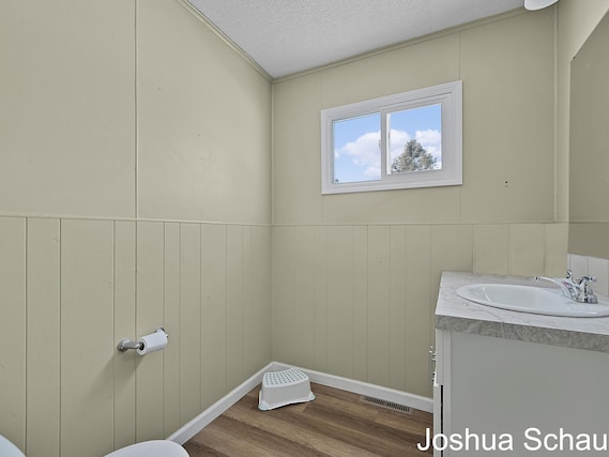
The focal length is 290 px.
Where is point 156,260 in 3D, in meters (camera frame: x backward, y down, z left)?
(-1.44, 0.16, 0.76)

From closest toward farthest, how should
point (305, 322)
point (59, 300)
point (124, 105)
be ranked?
point (59, 300) → point (124, 105) → point (305, 322)

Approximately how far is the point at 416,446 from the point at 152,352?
4.93 feet

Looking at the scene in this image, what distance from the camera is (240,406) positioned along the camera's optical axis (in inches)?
76.3

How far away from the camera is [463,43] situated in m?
1.89

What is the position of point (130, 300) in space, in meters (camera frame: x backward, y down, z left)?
(-1.31, 0.33, 0.82)

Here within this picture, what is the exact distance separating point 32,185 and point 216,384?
1492 millimetres

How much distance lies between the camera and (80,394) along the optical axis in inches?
43.8

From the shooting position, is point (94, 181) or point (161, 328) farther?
point (161, 328)

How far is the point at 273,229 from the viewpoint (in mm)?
2470

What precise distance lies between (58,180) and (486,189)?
2182mm

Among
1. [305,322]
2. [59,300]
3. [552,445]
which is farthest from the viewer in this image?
[305,322]

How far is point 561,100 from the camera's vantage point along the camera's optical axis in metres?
1.63

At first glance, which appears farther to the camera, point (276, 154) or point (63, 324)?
point (276, 154)

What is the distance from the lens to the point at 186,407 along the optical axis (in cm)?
161

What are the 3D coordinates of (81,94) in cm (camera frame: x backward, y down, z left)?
(-112, -54, 90)

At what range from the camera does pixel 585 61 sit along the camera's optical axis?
1.37 metres

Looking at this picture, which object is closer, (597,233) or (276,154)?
(597,233)

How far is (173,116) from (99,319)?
1068mm

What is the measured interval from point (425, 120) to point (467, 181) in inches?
20.0

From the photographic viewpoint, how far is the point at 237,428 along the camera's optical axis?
1.71 metres

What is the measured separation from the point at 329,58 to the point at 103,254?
77.6 inches

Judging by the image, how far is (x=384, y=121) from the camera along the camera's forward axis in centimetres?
213
